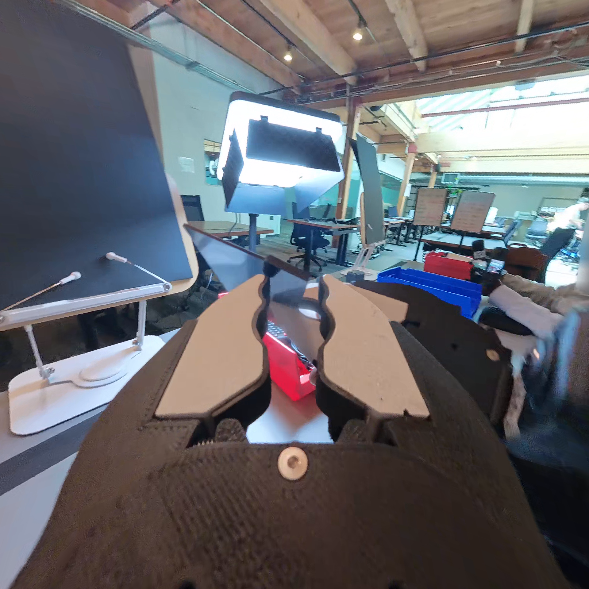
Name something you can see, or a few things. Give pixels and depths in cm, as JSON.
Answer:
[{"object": "white table", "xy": [32, 510], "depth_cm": 25.2}, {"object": "sheet", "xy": [242, 258], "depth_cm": 15.3}, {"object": "red box", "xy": [283, 360], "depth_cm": 40.1}]

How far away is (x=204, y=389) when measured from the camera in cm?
6.8

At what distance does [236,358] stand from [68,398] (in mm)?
468

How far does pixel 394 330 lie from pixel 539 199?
703.4 centimetres

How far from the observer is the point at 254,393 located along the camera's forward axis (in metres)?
0.069

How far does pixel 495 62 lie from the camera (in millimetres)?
3584

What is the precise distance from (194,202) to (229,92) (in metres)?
3.668

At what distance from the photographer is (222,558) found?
39 millimetres

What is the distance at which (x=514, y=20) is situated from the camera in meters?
3.164

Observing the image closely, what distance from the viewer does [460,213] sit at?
6.960 feet

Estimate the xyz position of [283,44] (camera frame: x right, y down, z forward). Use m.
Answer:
(-0.177, -4.165, 4.124)

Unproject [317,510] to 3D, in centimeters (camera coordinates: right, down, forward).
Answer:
(0.4, 3.8, 4.4)

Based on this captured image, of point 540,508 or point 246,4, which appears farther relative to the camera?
point 246,4

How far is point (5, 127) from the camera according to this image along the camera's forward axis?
0.315m

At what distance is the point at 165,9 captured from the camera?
299.7 centimetres

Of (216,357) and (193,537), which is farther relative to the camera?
(216,357)

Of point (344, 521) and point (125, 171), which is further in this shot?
point (125, 171)

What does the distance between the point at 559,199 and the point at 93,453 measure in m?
7.138
